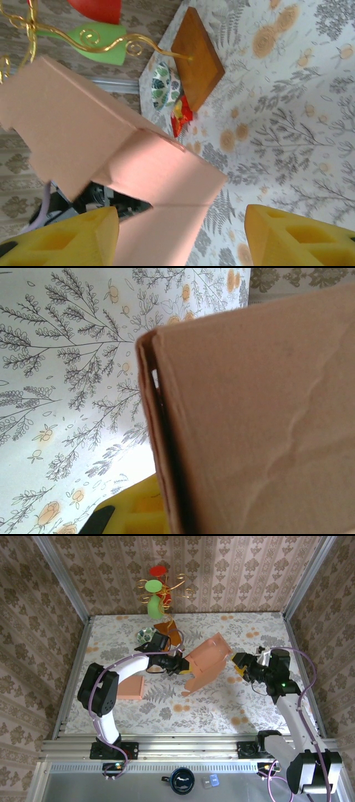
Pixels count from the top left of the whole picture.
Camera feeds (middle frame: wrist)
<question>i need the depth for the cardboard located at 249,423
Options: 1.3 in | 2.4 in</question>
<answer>2.4 in</answer>
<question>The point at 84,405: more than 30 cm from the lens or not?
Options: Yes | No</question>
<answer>No</answer>
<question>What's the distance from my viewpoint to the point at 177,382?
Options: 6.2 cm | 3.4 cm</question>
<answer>6.2 cm</answer>
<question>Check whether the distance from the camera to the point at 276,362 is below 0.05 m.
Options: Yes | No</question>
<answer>No</answer>
